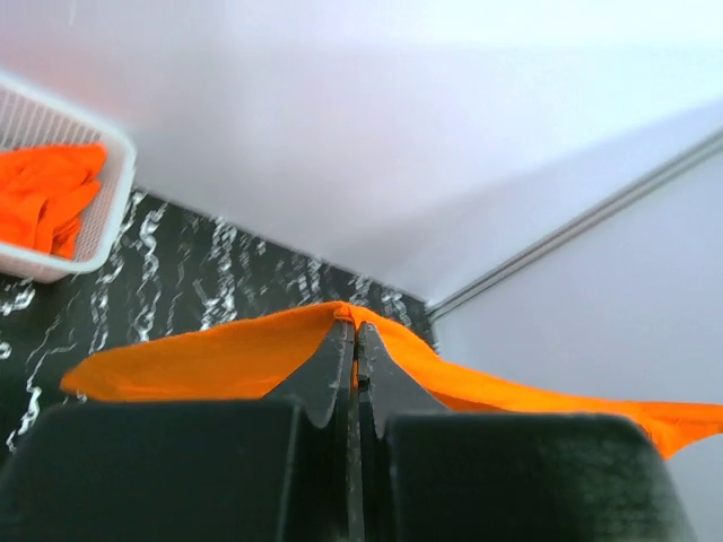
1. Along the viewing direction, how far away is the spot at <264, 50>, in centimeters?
Approximately 59 centimeters.
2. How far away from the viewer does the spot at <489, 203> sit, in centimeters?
Approximately 91 centimeters.
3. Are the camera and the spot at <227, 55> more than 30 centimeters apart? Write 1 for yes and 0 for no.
1
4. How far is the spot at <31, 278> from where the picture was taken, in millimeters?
Approximately 567 millimeters.
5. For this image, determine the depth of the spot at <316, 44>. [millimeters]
Approximately 596 millimeters.
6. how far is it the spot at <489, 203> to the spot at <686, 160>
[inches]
Approximately 15 inches.
